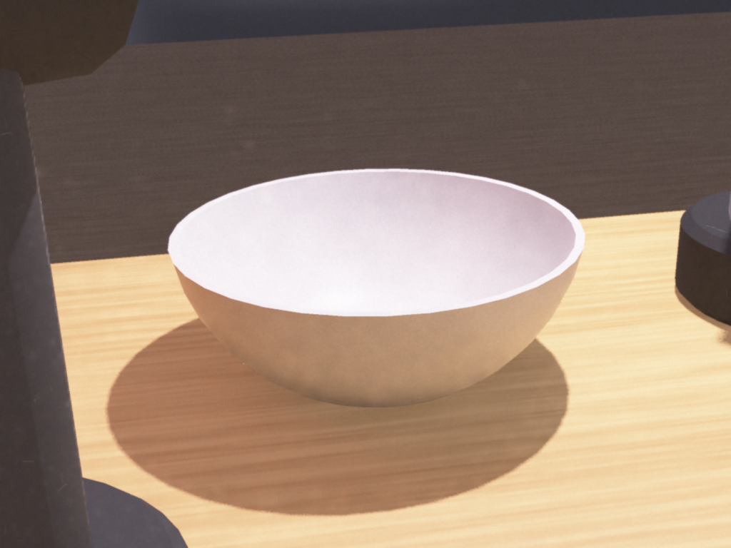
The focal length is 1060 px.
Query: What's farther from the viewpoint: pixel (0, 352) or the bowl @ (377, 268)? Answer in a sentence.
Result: Between the bowl @ (377, 268) and pixel (0, 352), the one that lies farther from the camera is the bowl @ (377, 268).
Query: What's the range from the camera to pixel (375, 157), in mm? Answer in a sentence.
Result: In camera coordinates, pixel (375, 157) has a depth of 2790 mm.
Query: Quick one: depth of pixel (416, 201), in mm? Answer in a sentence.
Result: The camera is separated from pixel (416, 201) by 443 mm.
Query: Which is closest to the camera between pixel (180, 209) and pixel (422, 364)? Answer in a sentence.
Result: When pixel (180, 209) and pixel (422, 364) are compared by distance to the camera, the closer is pixel (422, 364).
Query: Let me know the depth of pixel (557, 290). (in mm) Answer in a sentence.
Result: Relative to the camera, pixel (557, 290) sits at a depth of 342 mm.
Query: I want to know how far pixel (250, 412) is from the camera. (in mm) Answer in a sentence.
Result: From the lens, pixel (250, 412) is about 368 mm away.
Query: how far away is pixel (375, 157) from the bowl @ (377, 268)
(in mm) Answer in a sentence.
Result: The segment joining the bowl @ (377, 268) and pixel (375, 157) has a length of 2369 mm.
